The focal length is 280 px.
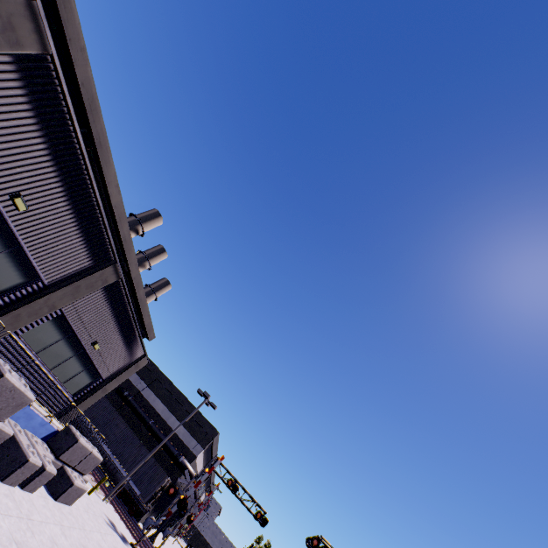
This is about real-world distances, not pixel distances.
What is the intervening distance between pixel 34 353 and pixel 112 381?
219 inches

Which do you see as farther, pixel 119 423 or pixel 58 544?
pixel 119 423

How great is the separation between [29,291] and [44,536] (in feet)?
25.5

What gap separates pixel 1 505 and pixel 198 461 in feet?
108

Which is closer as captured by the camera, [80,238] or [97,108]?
[80,238]

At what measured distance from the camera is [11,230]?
839cm

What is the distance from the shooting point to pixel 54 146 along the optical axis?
8066 millimetres

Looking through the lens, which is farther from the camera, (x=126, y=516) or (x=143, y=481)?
(x=143, y=481)

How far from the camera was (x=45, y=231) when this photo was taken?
29.8 feet

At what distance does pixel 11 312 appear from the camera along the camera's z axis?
31.0 feet

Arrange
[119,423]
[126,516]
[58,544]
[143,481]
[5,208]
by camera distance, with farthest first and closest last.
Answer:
[119,423]
[143,481]
[126,516]
[58,544]
[5,208]

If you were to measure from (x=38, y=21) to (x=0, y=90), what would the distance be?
5.97 ft

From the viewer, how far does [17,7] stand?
604cm

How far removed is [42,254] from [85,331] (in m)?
4.72

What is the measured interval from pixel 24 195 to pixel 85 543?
13714mm

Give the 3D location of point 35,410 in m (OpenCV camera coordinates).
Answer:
(-9.41, 5.34, 10.83)

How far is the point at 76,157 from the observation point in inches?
340

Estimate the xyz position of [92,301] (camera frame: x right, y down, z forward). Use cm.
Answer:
(-798, 121, 1210)

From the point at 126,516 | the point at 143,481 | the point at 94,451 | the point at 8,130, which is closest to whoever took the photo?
the point at 8,130

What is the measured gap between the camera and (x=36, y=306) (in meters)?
10.0

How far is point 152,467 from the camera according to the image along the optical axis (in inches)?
1069

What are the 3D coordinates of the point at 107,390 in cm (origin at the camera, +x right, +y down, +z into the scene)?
(-979, 680, 1612)

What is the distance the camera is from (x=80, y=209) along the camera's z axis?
379 inches
